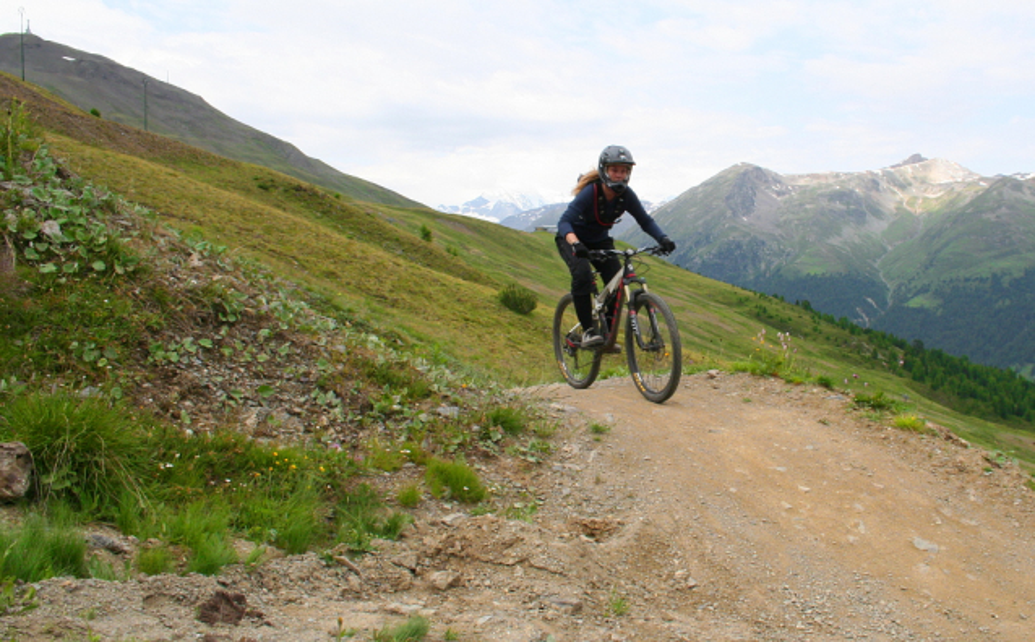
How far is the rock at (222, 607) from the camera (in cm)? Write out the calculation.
Edges: (198, 607), (246, 607)
True size ~ 26.9 cm
Size in pixels = 246 - 198 = 48 px
Focal length ~ 590 px
Depth = focal length * true size / size in pixels = 590 * 26.9 / 48 = 330.6 cm
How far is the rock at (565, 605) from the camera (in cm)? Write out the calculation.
Edges: (549, 596), (582, 609)
True size ~ 25.3 cm
Size in pixels = sqrt((582 - 549)**2 + (609 - 596)**2) = 35 px
Depth = focal length * true size / size in pixels = 590 * 25.3 / 35 = 426.5 cm
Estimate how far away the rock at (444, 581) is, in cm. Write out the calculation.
Edges: (428, 580), (460, 579)
True size ~ 23.5 cm
Size in pixels = sqrt((460 - 428)**2 + (580 - 579)**2) = 32 px
Depth = focal length * true size / size in pixels = 590 * 23.5 / 32 = 433.3 cm
